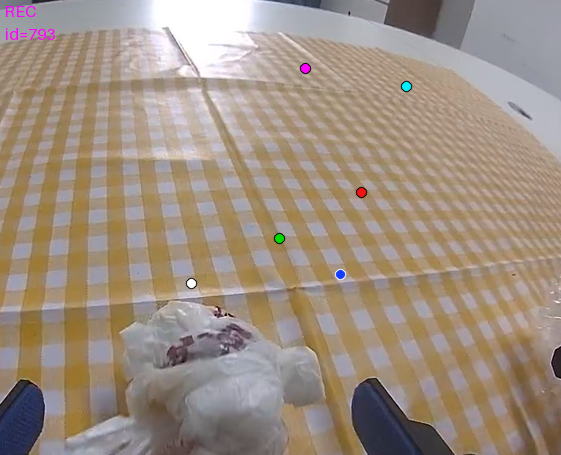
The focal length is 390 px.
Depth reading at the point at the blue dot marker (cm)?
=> 21.3cm
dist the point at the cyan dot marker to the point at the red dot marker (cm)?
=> 35.2cm
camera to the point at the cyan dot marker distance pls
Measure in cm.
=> 54.5cm
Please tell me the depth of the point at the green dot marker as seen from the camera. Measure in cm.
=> 22.3cm
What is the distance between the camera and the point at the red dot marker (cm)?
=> 28.2cm
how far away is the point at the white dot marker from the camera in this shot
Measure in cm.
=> 18.3cm
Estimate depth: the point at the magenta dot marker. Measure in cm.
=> 48.1cm
